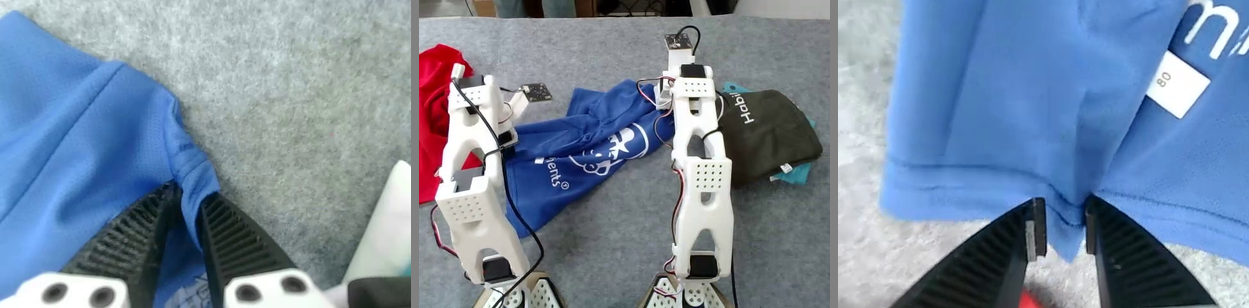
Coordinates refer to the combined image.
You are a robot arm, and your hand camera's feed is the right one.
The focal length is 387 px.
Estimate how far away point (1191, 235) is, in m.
0.152
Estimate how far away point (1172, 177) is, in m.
0.143
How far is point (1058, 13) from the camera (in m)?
0.118
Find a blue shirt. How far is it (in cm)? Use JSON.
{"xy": [1056, 66], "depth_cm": 12.5}
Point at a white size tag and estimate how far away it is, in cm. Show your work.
Location: (1178, 84)
Endpoints: (1161, 105), (1189, 65)
Size in the image = sqrt((1189 - 1161)**2 + (105 - 65)**2) = 49 px
Actual size ~ 1.5 cm
Distance from the camera = focal length * actual size / size in the image = 387 * 1.5 / 49 = 11.8 cm
